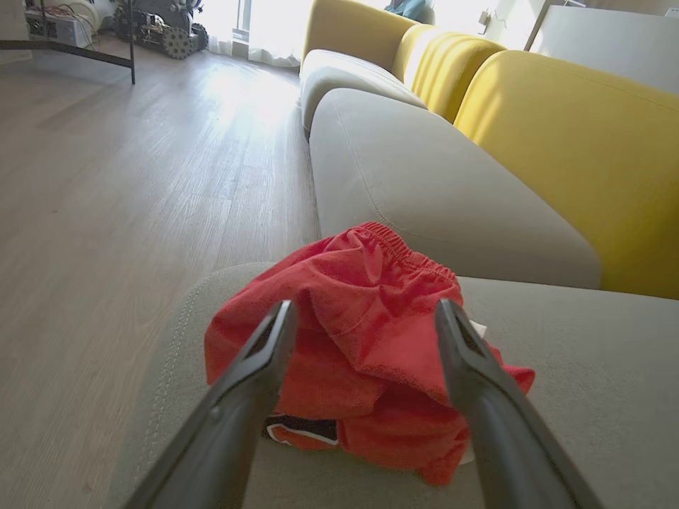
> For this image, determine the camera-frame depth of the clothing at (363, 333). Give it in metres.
0.173 m
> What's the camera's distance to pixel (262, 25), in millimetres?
3332 mm
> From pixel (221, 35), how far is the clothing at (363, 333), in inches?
153.7 in
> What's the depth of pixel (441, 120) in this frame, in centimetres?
134.7 cm
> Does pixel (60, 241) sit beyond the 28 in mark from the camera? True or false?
True
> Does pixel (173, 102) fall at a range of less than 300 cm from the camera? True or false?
True
